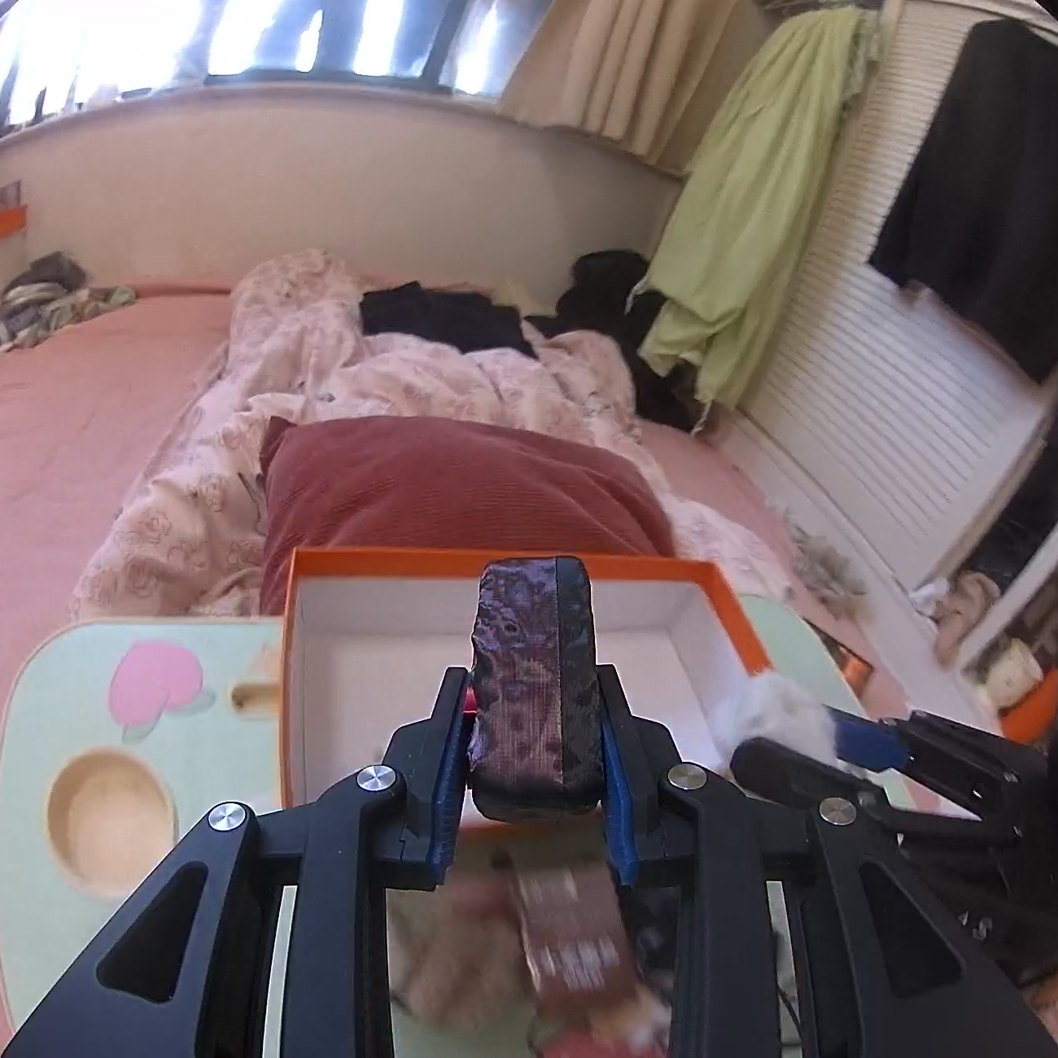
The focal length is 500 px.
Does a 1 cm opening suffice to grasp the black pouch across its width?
no
